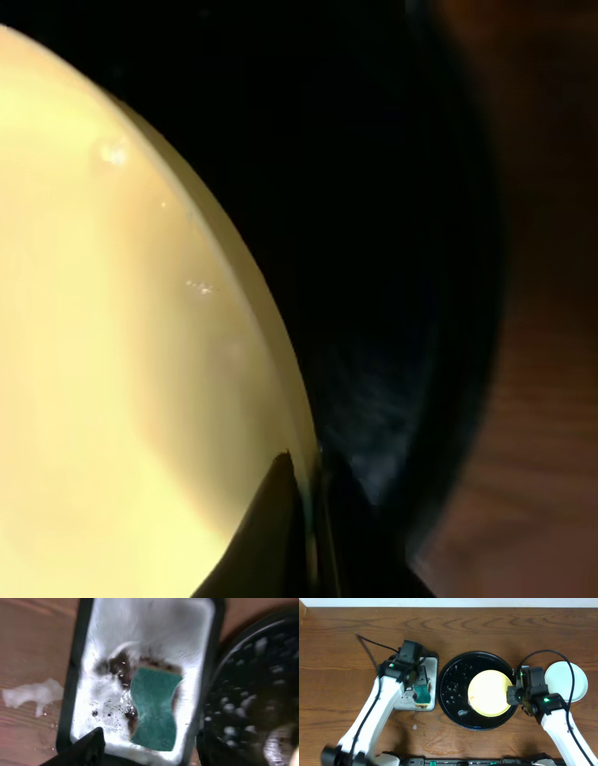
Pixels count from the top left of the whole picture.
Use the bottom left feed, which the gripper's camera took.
- the black tray at <252, 691> lateral displacement: right by 164 millimeters
- the metal tray at <196, 626> lateral displacement: right by 68 millimeters
- the teal sponge at <154, 707> lateral displacement: right by 6 millimeters
- the teal sponge at <154, 707> camera range: 221 millimeters
- range to the metal tray at <196, 626>: 222 millimeters
